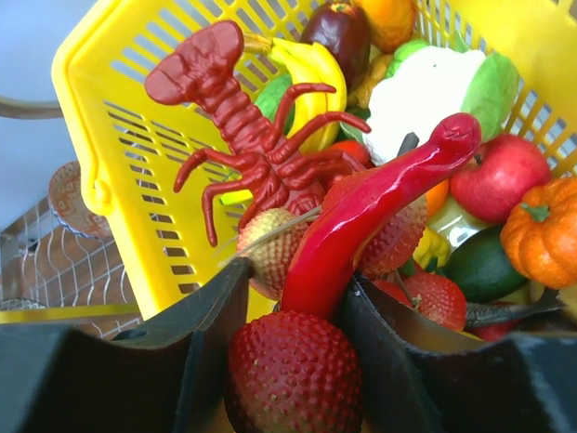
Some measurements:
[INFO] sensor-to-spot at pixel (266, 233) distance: 5.3 inches
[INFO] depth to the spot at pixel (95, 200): 10.1 inches
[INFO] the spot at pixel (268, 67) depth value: 15.8 inches
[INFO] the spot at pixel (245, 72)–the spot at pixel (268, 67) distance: 1.0 inches
